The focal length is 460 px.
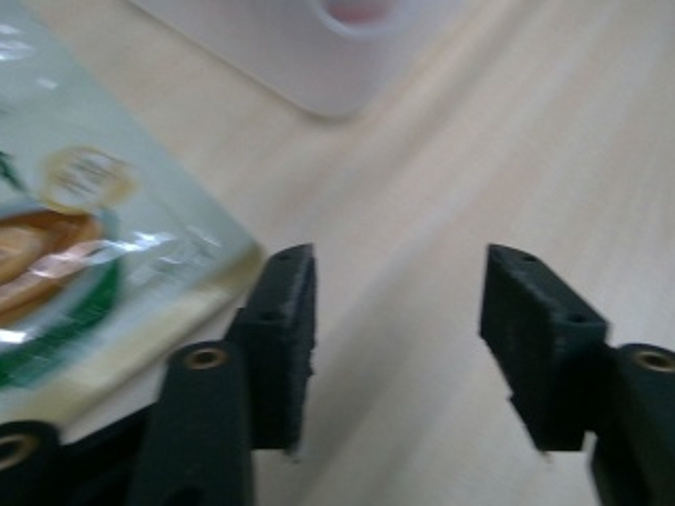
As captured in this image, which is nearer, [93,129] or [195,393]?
[195,393]

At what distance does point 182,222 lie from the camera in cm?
15.8

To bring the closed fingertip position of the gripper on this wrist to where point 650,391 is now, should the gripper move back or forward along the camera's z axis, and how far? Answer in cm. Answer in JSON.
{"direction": "back", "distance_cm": 5.4}

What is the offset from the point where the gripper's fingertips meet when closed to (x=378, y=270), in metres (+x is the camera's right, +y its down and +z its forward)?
(-0.001, -0.001, 0.048)

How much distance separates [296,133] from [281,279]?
0.348 feet

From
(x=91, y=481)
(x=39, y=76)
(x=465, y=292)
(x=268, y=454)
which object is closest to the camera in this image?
(x=91, y=481)

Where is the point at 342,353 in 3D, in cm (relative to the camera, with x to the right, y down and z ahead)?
(0.2, 3.2, 14.9)

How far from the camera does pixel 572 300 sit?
0.076 m

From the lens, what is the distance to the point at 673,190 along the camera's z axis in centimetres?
18.3

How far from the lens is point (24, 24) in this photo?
19.0 centimetres

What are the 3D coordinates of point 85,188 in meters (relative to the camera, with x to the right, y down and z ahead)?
(-0.085, -0.022, 0.158)

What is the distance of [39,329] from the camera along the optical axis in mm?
134

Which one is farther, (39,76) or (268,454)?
(39,76)

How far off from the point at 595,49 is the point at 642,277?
0.388 ft

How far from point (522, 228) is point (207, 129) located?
127mm

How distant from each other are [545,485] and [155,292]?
0.442 ft

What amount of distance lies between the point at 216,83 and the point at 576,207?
15.4cm

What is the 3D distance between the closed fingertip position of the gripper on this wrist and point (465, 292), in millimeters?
56

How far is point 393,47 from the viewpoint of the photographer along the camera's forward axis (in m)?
0.159

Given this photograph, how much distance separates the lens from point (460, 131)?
18.8 centimetres

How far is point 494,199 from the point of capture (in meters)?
0.176

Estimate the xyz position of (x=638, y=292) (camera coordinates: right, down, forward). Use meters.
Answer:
(0.112, 0.015, 0.164)

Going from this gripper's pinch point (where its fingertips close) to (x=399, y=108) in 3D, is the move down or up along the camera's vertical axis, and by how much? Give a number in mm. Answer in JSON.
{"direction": "up", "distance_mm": 68}

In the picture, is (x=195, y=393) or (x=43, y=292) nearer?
(x=195, y=393)

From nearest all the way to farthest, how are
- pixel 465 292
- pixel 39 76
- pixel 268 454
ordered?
1. pixel 268 454
2. pixel 465 292
3. pixel 39 76

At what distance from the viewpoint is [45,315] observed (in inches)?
5.36

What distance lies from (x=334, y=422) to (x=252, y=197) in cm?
8.4
